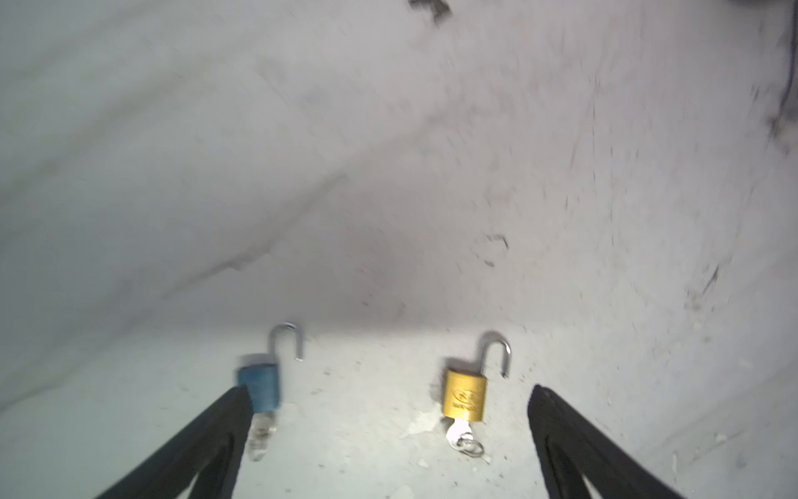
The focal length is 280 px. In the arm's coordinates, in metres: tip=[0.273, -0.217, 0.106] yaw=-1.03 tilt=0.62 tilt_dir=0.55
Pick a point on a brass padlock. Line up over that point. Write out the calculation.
Brass padlock: at (466, 385)
Spot straight below the gripper: (389, 352)
Error right in the picture ≈ 0.047 m
Error up in the picture ≈ -0.017 m
Picture right, in the arm's axes = (cos(yaw), sin(yaw)) = (cos(-1.03), sin(-1.03)) = (0.515, -0.857)
Picture up, in the arm's axes = (-sin(yaw), cos(yaw)) = (0.857, 0.515)
Move = error right · picture right + error up · picture up = 0.047 · (0.515, -0.857) + (-0.017) · (0.857, 0.515) = (0.010, -0.049) m
Target = tip + move = (0.273, -0.217) + (0.010, -0.049) = (0.283, -0.266) m
Length of the move = √(0.010² + (-0.049)²) = 0.050 m
Lined up already (within 0.02 m)? 0.050 ≥ 0.02, so no
